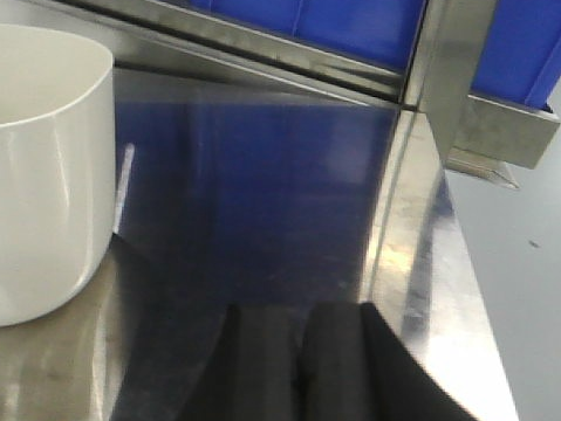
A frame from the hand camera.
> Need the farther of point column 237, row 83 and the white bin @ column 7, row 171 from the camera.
Point column 237, row 83.
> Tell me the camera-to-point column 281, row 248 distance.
About 39.1 cm.
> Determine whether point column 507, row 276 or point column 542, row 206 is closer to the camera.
Point column 507, row 276 is closer to the camera.
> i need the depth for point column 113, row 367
29.2 cm, roughly.
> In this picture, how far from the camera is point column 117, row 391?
Depth: 28.1 cm.
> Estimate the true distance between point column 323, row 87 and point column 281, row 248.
About 30.0 cm apart.
